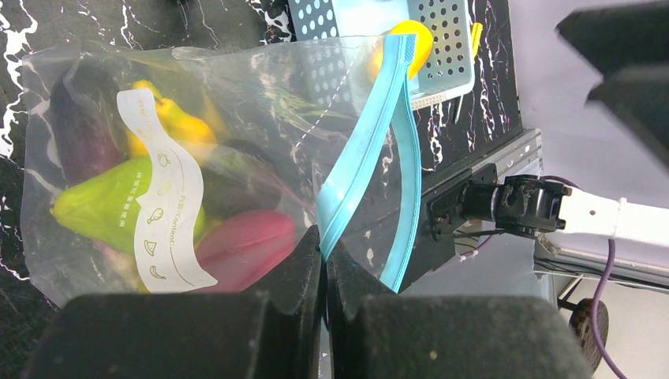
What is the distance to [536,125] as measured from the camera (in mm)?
728

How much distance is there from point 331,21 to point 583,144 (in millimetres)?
631

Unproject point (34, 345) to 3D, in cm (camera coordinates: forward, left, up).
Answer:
(26.2, 22.8, -11.8)

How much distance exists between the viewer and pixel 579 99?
2.129 feet

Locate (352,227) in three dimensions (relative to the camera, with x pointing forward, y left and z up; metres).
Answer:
(0.450, -0.031, -0.046)

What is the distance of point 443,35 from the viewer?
0.439m

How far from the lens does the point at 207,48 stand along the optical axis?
1.040 feet

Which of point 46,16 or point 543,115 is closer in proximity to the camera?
point 46,16

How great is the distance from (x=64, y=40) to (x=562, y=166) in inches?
33.33

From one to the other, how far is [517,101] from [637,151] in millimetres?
222

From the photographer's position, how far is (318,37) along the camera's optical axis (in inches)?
13.07

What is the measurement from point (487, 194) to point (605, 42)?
1.200 feet

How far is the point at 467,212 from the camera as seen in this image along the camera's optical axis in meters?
0.563

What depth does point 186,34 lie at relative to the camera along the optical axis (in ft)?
1.002

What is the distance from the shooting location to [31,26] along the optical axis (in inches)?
9.60

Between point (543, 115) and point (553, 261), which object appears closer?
point (543, 115)

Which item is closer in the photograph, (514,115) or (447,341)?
(447,341)
